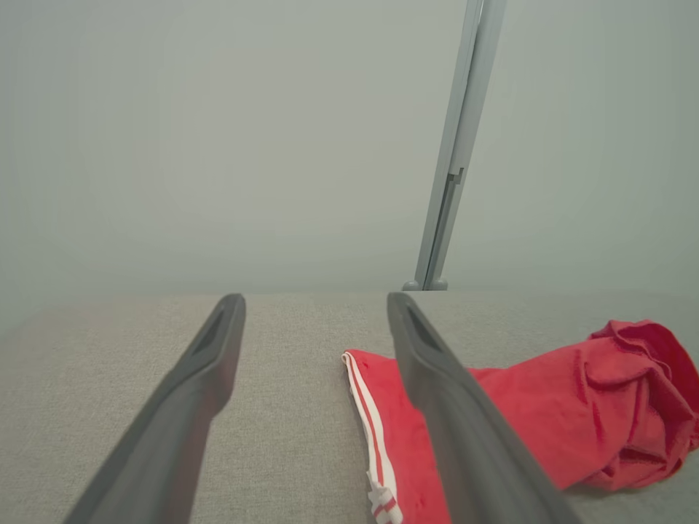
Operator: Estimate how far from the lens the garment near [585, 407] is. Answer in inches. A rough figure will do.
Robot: About 11 inches.
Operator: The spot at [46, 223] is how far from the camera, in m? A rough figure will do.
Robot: About 0.63 metres.
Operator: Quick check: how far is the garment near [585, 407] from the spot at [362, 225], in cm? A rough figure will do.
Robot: About 56 centimetres.
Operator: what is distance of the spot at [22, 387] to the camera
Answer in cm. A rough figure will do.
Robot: About 30 centimetres.
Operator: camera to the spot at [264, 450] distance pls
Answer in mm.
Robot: About 264 millimetres.
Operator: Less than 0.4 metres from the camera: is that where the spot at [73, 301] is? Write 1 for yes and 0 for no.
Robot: 0
